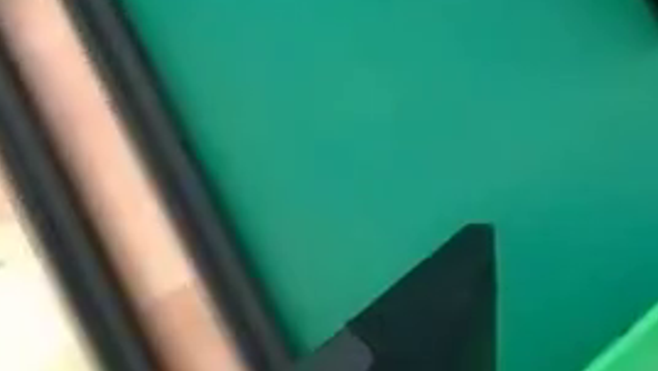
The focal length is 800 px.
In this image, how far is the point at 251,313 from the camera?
372mm

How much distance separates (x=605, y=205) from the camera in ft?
1.19

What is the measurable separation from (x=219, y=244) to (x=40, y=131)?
9.8 centimetres

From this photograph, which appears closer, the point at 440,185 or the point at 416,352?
the point at 416,352

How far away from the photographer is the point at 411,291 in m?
0.08

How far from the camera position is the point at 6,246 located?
40.2 cm

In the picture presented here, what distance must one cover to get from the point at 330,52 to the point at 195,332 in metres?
0.14

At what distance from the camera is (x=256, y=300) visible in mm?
373

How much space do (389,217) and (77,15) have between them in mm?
167

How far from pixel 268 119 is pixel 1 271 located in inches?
5.31

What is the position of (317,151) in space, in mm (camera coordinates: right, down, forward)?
(-4, -17, 386)

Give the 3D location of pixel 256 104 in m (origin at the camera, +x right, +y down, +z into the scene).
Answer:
(-0.032, -0.039, 0.392)

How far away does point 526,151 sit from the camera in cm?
36.9

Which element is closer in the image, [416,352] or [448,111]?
[416,352]

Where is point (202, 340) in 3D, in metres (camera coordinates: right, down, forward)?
(-0.054, 0.069, 0.389)

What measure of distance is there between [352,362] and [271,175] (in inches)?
12.69

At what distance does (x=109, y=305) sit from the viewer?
382 mm

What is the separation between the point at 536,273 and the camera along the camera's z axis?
14.41 inches

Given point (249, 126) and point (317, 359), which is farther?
point (249, 126)

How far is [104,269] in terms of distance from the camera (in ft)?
1.27

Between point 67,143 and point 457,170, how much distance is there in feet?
0.59
